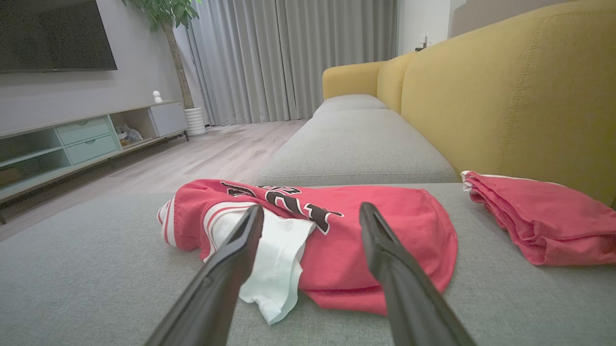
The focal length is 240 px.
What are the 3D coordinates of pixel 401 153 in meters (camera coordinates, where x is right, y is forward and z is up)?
(0.252, 0.644, 0.105)

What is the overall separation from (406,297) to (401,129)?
90.7 centimetres

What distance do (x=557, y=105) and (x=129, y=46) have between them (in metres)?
3.430

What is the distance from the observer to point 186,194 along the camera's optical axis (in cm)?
27.6

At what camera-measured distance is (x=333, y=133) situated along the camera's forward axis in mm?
869

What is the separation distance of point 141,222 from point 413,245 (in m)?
0.407

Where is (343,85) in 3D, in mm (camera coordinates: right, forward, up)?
(384, 2603, 1173)

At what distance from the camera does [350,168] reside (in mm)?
616

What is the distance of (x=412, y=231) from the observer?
23.2 centimetres

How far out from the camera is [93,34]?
78.66 inches

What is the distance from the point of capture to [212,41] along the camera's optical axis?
3.365 meters

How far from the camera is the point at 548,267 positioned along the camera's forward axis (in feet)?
0.731

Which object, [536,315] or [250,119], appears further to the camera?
[250,119]

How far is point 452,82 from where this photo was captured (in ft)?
2.353

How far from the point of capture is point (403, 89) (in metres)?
1.410

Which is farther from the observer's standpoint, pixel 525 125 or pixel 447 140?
pixel 447 140

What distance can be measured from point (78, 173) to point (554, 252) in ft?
9.752

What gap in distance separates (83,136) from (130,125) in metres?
0.768

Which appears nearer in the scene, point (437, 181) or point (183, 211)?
point (183, 211)

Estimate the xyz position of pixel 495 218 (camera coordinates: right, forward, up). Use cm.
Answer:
(24.5, 30.4, -3.5)

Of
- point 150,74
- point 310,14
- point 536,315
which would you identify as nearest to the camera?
point 536,315

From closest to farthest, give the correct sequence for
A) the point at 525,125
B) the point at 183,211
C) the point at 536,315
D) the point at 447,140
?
the point at 536,315, the point at 183,211, the point at 525,125, the point at 447,140

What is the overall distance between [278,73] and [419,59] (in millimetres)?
2699
